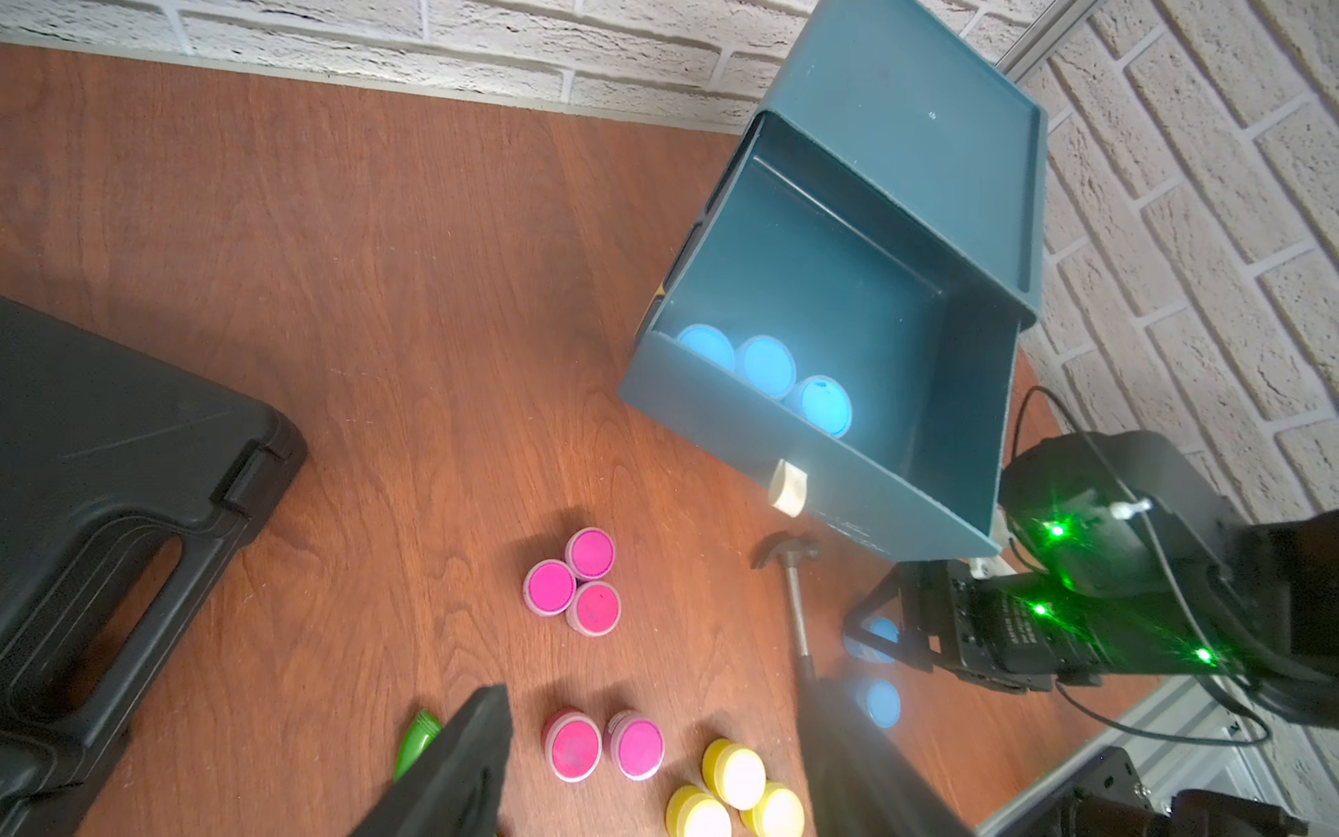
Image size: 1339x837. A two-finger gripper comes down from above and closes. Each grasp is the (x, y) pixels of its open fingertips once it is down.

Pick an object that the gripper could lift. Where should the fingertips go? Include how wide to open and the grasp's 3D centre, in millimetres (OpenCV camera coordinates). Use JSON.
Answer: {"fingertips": [[551, 528], [587, 655]], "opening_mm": 86, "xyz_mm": [-65, 107, 334]}

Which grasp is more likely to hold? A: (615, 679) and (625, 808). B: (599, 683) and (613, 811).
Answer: A

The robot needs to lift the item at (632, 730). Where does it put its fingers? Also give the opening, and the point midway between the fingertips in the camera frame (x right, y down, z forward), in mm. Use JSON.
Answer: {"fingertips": [[621, 686], [637, 797]], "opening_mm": 64, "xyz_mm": [-20, 196, 317]}

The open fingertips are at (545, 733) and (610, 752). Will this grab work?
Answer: No

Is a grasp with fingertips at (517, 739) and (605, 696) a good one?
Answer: Yes

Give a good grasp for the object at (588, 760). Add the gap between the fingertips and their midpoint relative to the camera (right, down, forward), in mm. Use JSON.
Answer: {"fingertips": [[561, 804], [575, 679]], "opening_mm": 66, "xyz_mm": [-59, 189, 306]}

